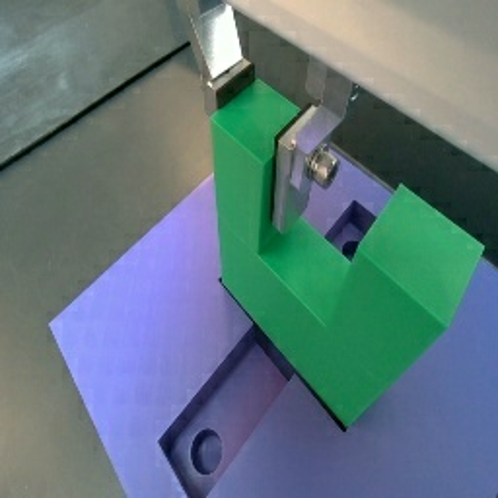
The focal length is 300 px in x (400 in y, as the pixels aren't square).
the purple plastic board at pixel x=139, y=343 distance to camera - 0.192 meters
